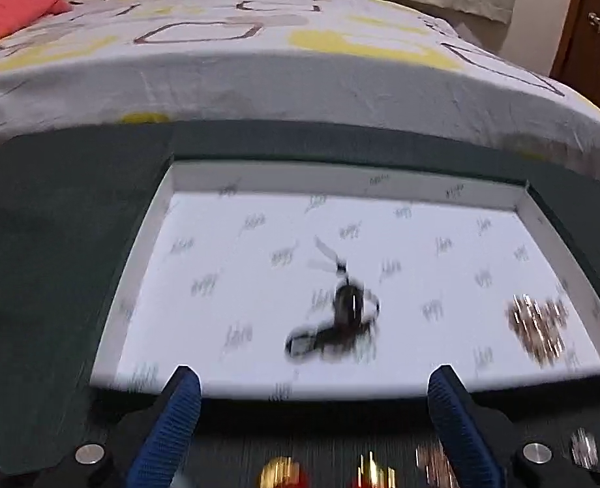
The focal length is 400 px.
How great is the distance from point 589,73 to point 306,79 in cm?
219.5

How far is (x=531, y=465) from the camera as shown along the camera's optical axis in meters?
0.061

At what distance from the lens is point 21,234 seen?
10.94 inches

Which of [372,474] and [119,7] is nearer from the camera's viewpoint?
[372,474]

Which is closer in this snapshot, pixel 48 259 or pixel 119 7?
pixel 48 259

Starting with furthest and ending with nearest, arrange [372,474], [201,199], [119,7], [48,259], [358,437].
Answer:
[119,7] > [201,199] > [48,259] > [358,437] > [372,474]

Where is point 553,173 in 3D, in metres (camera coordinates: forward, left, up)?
(0.492, -0.362, 0.109)

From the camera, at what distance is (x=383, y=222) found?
0.322 metres

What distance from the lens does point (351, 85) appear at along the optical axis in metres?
0.505

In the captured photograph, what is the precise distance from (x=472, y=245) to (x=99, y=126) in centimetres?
48.6

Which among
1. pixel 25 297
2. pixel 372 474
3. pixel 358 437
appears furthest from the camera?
pixel 25 297

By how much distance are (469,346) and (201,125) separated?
40.6cm

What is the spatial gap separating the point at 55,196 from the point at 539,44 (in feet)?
7.476

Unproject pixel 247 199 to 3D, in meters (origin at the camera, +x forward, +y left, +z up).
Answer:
(0.332, 0.044, 0.037)

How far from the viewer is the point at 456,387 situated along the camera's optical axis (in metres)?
0.097

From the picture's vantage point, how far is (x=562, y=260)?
28.4cm

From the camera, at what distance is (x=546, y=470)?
0.193ft

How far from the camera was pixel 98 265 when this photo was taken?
261 mm

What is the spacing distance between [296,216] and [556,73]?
7.279 ft

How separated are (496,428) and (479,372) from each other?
157mm

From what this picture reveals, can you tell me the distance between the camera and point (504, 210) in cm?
35.5

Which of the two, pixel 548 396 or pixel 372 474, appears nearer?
pixel 372 474

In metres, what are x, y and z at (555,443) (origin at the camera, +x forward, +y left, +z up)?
(0.178, -0.149, -0.114)
